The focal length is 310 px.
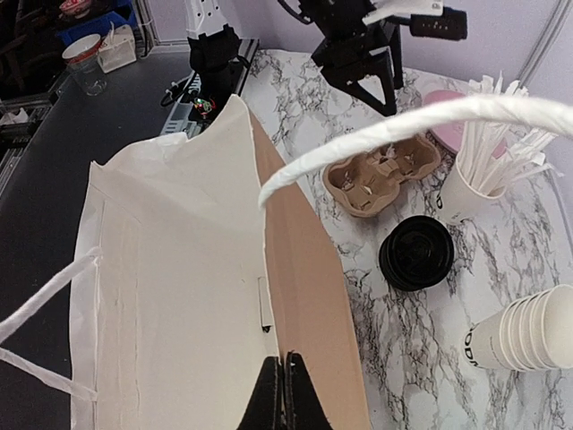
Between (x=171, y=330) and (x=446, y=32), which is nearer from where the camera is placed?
(x=446, y=32)

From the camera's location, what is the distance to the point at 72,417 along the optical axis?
0.976 feet

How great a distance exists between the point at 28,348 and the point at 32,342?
0.014 metres

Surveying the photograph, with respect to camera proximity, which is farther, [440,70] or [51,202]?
[440,70]

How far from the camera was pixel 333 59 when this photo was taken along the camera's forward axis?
26.1 cm

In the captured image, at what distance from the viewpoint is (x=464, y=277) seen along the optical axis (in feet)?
1.338

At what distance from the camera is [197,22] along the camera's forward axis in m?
0.436

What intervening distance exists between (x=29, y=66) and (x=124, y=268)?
6.551ft

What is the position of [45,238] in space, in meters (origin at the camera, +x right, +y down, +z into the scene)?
(-0.419, 0.046, 0.442)

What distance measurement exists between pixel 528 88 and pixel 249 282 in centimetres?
87.2

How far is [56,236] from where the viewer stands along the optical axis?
44.4cm

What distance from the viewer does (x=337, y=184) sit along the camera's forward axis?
47.0cm

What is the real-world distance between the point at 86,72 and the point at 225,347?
71.5 cm

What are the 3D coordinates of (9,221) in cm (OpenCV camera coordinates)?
(-54.6, 1.8, 45.8)

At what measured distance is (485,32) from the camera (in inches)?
21.77

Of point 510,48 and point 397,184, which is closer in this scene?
point 397,184

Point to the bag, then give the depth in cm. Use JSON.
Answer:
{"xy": [170, 296], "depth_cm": 37.8}

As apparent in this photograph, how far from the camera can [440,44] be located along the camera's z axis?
2.023ft
